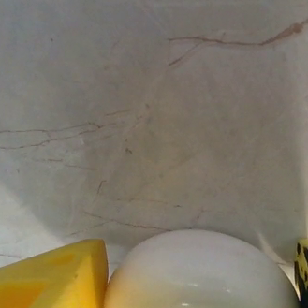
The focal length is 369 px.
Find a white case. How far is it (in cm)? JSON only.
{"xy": [199, 300], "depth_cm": 7.7}
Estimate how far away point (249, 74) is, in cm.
7.3
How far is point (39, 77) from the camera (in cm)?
8.0
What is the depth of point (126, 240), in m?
0.098
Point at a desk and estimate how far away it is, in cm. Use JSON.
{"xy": [199, 33], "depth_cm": 7.1}
